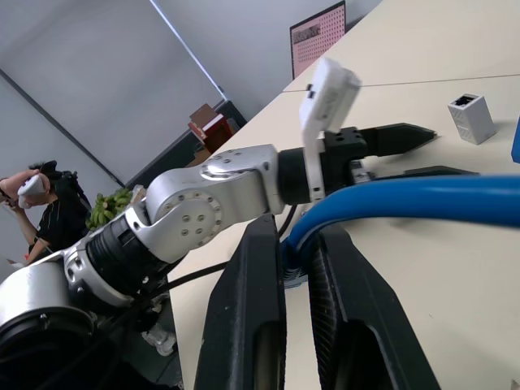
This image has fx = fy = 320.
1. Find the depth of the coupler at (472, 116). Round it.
About 24 centimeters
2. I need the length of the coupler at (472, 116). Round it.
About 4 centimeters
